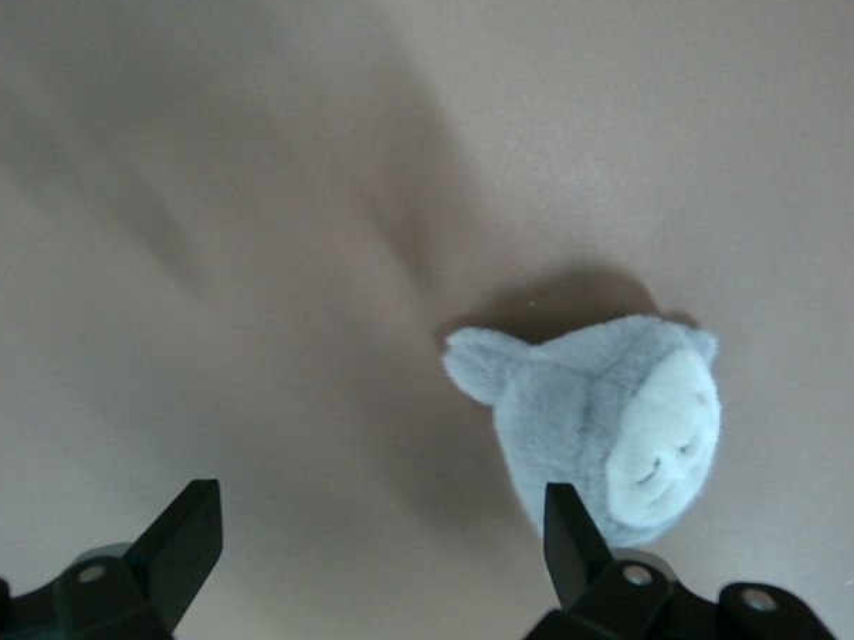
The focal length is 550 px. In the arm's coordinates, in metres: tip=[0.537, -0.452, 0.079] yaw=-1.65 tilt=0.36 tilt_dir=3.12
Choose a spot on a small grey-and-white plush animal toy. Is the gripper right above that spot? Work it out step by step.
Small grey-and-white plush animal toy: pixel (606, 409)
Where the gripper would land: (388, 372)
Offset right in the picture: about 0.082 m
Offset up in the picture: about 0.003 m
Picture right, in the arm's axes = (cos(yaw), sin(yaw)) = (cos(-1.65), sin(-1.65)) = (-0.079, -0.997)
Picture up, in the arm's axes = (-sin(yaw), cos(yaw)) = (0.997, -0.079)
Move = offset right * picture right + offset up * picture up = 0.082 * (-0.079, -0.997) + 0.003 * (0.997, -0.079) = (-0.003, -0.082) m
Goal = tip + move = (0.537, -0.452) + (-0.003, -0.082) = (0.534, -0.534) m
Distance to move = sqrt((-0.003)^2 + (-0.082)^2) = 0.082 m
Lined up (within 0.02 m)? 0.082 >= 0.02, so no
